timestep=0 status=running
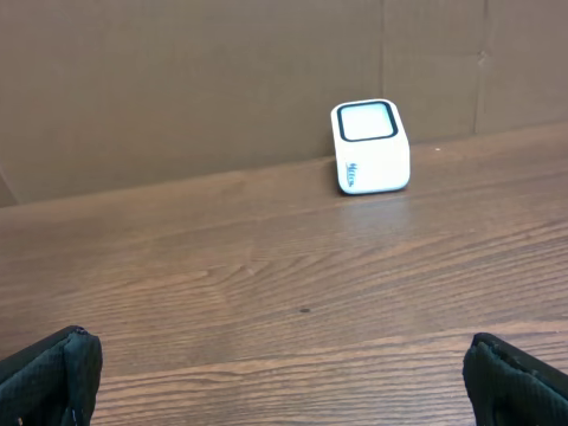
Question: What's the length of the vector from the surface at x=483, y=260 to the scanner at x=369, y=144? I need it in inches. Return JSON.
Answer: {"answer_in": 7.6}

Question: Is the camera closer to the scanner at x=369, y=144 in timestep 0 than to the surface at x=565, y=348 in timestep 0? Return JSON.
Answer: {"answer": false}

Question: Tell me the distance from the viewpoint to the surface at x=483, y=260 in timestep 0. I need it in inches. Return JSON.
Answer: {"answer_in": 14.2}

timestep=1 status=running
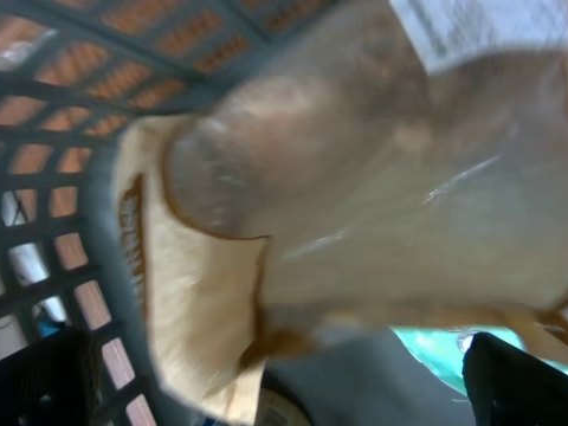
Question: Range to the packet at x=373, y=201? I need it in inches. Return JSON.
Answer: {"answer_in": 7.0}

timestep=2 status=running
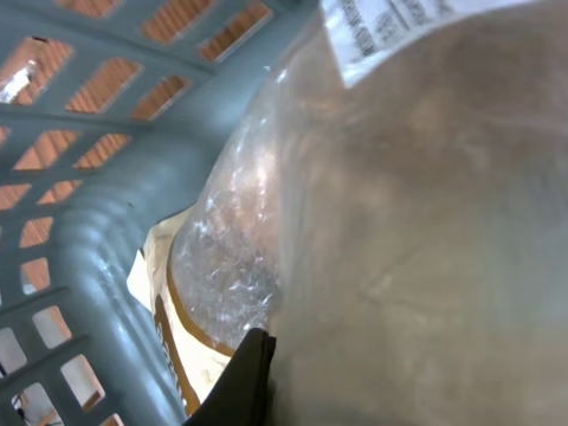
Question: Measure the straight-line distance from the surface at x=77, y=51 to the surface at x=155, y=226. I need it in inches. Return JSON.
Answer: {"answer_in": 3.8}

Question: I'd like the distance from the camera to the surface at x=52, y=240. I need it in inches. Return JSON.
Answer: {"answer_in": 7.4}

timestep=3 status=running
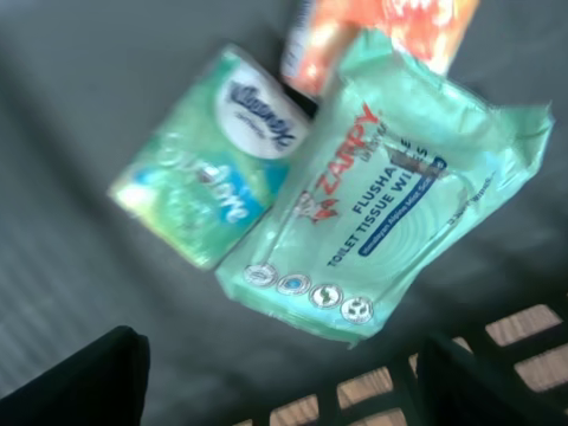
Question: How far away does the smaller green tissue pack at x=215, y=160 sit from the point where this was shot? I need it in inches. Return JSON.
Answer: {"answer_in": 5.7}

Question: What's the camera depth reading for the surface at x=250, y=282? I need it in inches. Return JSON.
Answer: {"answer_in": 6.4}

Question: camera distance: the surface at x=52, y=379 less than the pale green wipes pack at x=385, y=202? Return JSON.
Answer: {"answer": true}

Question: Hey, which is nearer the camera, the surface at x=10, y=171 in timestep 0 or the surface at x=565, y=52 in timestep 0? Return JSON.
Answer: {"answer": "surface at x=565, y=52 in timestep 0"}

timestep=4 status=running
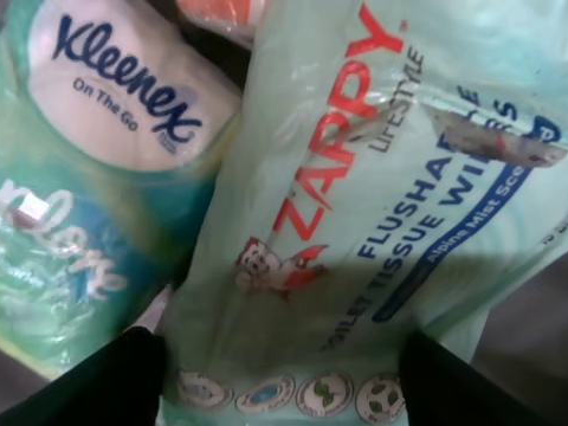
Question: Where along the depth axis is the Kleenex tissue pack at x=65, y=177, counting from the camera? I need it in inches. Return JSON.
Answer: {"answer_in": 2.6}

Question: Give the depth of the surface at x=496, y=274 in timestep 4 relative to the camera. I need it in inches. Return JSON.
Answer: {"answer_in": 3.0}

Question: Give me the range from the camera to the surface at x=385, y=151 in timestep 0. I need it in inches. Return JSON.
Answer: {"answer_in": 18.7}

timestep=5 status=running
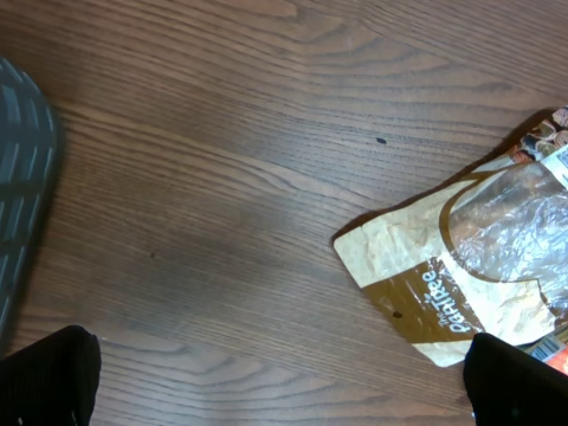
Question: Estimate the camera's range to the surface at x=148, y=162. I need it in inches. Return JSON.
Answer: {"answer_in": 11.8}

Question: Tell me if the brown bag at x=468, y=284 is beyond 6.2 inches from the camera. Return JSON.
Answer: {"answer": true}

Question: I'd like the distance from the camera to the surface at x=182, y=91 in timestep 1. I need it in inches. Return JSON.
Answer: {"answer_in": 7.1}

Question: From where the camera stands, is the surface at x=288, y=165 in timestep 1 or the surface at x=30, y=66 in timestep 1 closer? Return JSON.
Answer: {"answer": "surface at x=30, y=66 in timestep 1"}

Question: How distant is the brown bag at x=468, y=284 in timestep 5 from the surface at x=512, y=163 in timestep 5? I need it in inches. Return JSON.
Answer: {"answer_in": 4.0}

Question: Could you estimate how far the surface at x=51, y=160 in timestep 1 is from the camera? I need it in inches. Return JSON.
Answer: {"answer_in": 7.3}

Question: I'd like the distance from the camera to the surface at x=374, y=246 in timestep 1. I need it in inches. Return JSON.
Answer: {"answer_in": 7.1}

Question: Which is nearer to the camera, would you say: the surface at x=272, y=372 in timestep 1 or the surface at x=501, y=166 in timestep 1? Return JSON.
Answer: {"answer": "surface at x=501, y=166 in timestep 1"}

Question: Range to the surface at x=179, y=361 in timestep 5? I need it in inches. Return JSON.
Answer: {"answer_in": 12.5}

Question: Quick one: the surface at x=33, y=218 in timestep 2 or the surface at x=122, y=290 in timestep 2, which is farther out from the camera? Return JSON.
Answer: {"answer": "surface at x=122, y=290 in timestep 2"}

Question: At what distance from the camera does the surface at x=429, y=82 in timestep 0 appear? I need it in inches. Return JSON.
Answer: {"answer_in": 22.8}

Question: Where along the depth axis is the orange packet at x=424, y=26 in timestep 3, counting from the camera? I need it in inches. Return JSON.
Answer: {"answer_in": 5.2}

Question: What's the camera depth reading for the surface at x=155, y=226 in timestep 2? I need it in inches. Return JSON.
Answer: {"answer_in": 7.1}

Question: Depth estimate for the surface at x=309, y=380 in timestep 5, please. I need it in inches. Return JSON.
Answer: {"answer_in": 12.9}

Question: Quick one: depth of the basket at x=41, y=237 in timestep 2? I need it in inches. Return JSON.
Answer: {"answer_in": 7.1}

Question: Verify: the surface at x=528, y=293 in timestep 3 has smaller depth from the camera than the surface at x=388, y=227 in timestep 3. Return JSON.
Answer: {"answer": false}

